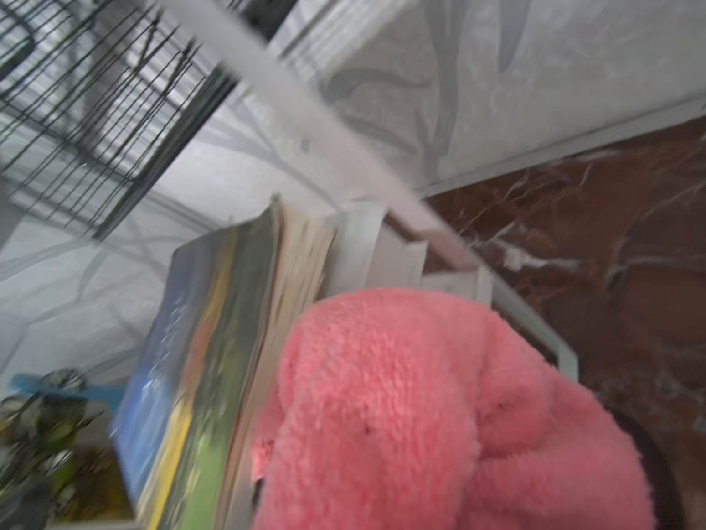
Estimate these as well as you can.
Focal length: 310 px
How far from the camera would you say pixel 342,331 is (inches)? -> 3.0
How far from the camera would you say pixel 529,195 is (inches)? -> 12.5
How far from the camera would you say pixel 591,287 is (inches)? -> 9.8
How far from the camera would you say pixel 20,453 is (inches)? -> 16.7
